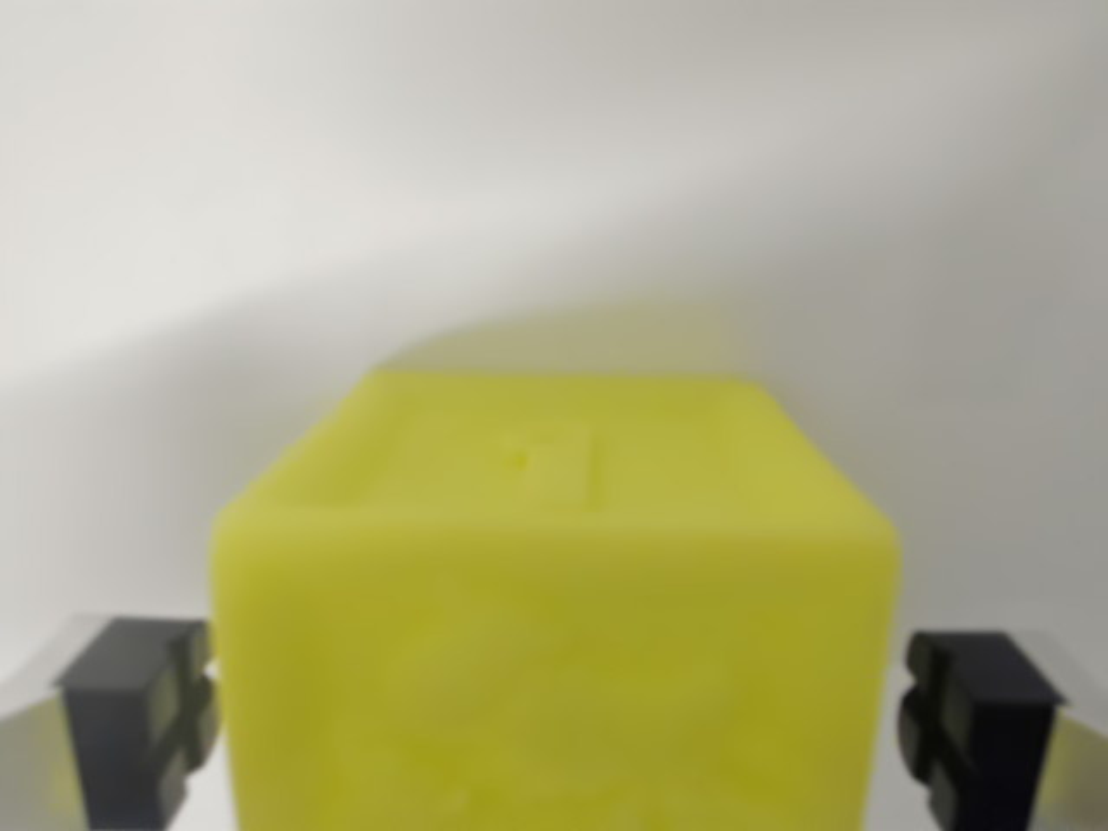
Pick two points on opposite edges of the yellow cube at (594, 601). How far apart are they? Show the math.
Physical size ≈ 5.5 cm
Edge pixels: (215, 601), (892, 601)
Size in the image = 892 − 215 = 677 px
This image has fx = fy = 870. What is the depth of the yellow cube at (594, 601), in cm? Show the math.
Depth = focal length × physical size ÷ size in the image = 870 × 5.5 ÷ 677 = 7.1 cm
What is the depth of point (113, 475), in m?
0.122
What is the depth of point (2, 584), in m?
0.126
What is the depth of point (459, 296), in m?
0.115
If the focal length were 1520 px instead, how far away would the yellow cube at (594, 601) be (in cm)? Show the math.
Depth = focal length × physical size ÷ size in the image = 1520 × 5.5 ÷ 677 = 12.3 cm
